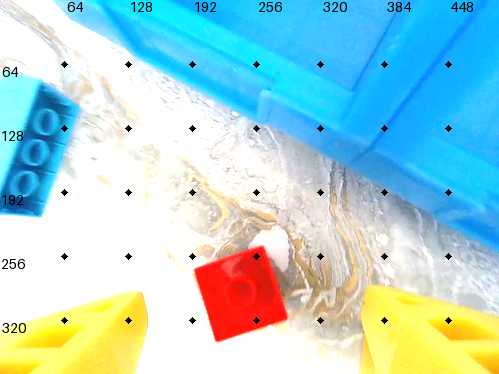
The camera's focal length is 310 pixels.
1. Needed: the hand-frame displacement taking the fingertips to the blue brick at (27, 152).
Left: 10.6 centimetres, up: 2.6 centimetres and forward: 6.6 centimetres.
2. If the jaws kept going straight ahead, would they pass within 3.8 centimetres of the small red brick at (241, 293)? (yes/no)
Yes.
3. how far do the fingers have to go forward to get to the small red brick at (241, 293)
2.7 centimetres.
